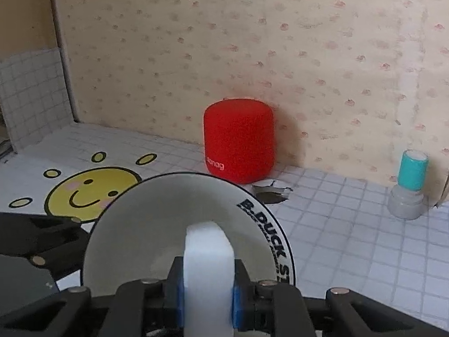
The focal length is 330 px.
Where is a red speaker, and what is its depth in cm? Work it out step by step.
Position in the image: (238, 127)
Edge pixels: (204, 142), (274, 140)
Apparent size = √((274 - 204)² + (142 - 140)²) = 70 px
True size ≈ 7.6 cm
Depth = focal length · true size / apparent size = 330 · 7.6 / 70 = 35.8 cm
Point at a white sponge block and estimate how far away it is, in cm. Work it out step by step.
Position in the image: (208, 257)
Edge pixels: (184, 290), (232, 290)
Apparent size = 232 - 184 = 48 px
True size ≈ 1.6 cm
Depth = focal length · true size / apparent size = 330 · 1.6 / 48 = 11.0 cm
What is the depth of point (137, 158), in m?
0.444
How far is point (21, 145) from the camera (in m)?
0.506
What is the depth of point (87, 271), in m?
0.167
